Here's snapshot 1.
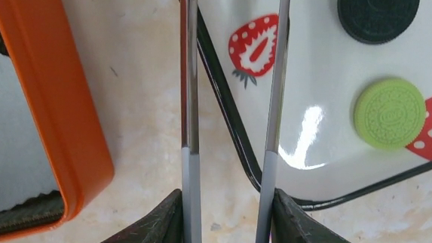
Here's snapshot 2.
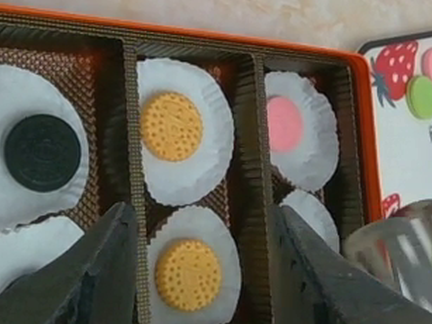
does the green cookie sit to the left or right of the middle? Right
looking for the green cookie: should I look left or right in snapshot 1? Right
